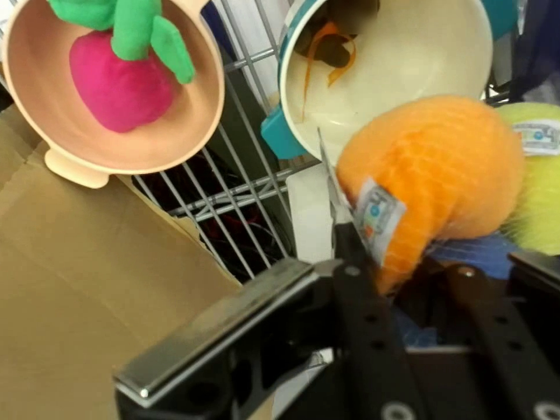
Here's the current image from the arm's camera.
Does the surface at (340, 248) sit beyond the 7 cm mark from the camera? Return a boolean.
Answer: true
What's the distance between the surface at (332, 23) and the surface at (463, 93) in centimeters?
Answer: 9.7
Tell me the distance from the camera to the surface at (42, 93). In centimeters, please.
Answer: 26.0
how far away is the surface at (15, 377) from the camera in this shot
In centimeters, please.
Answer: 22.0
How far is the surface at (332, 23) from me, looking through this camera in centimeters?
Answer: 25.9
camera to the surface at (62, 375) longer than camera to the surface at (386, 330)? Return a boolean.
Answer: true
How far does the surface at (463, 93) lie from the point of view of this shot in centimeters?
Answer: 27.5
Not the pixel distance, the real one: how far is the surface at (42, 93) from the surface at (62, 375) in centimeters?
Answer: 16.3
